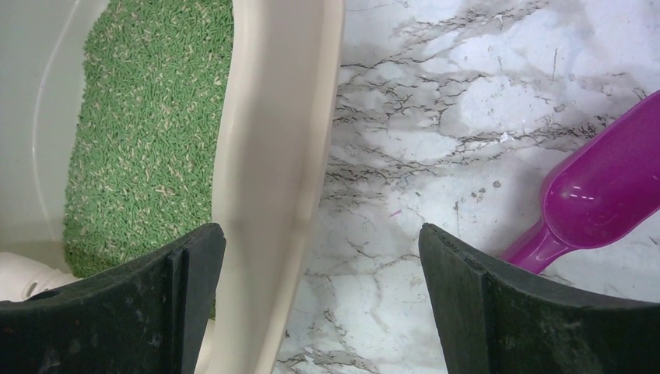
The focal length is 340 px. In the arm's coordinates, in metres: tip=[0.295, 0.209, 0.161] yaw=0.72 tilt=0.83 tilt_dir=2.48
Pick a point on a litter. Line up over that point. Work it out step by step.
Litter: pixel (148, 117)
Spot straight below the gripper: (360, 199)
Error right in the picture ≈ -0.193 m
Error up in the picture ≈ 0.076 m
Picture right, in the arm's axes = (cos(yaw), sin(yaw)) = (cos(0.72), sin(0.72)) = (0.752, 0.659)
Picture up, in the arm's axes = (-sin(yaw), cos(yaw)) = (-0.659, 0.752)
Move = error right · picture right + error up · picture up = -0.193 · (0.752, 0.659) + 0.076 · (-0.659, 0.752) = (-0.195, -0.070) m
Goal = tip + move = (0.295, 0.209) + (-0.195, -0.070) = (0.100, 0.139) m
Length of the move = √((-0.195)² + (-0.070)²) = 0.207 m
Lined up to begin with (within 0.02 m)? 0.207 ≥ 0.02, so no
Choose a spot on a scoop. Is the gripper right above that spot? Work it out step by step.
Scoop: pixel (599, 195)
Spot straight below the gripper: (360, 199)
Error right in the picture ≈ 0.167 m
Error up in the picture ≈ 0.008 m
Picture right, in the arm's axes = (cos(yaw), sin(yaw)) = (cos(0.72), sin(0.72)) = (0.752, 0.659)
Picture up, in the arm's axes = (-sin(yaw), cos(yaw)) = (-0.659, 0.752)
Move = error right · picture right + error up · picture up = 0.167 · (0.752, 0.659) + 0.008 · (-0.659, 0.752) = (0.120, 0.116) m
Goal = tip + move = (0.295, 0.209) + (0.120, 0.116) = (0.415, 0.325) m
Length of the move = √(0.120² + 0.116²) = 0.167 m
Lined up (within 0.02 m)? 0.167 ≥ 0.02, so no
